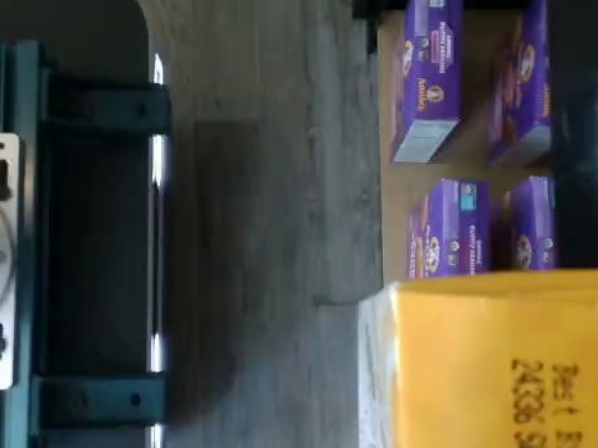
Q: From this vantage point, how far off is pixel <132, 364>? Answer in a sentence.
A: Pixel <132, 364> sits 64.3 cm from the camera.
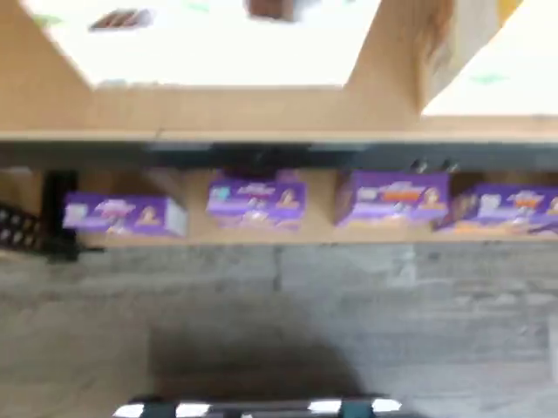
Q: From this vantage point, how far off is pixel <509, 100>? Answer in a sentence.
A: Pixel <509, 100> sits 28.0 cm from the camera.
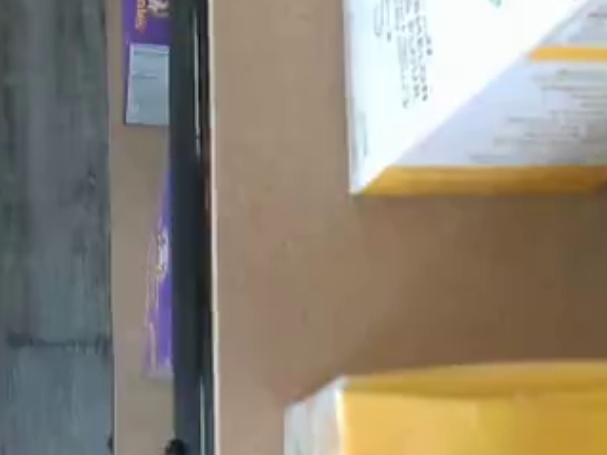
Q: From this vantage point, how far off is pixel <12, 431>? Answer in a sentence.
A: Pixel <12, 431> sits 92.6 cm from the camera.
